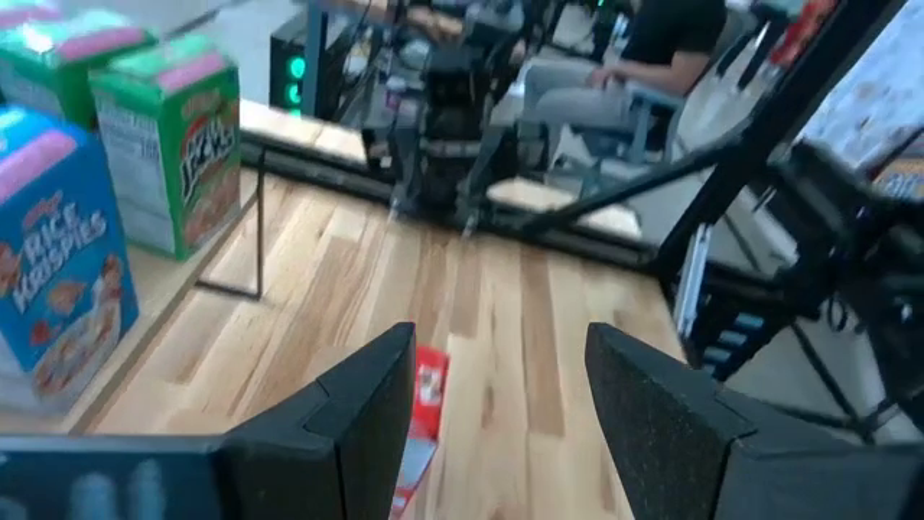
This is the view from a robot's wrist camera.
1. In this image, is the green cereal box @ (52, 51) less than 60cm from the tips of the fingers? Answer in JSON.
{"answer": true}
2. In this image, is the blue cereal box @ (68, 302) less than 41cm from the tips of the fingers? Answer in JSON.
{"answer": true}
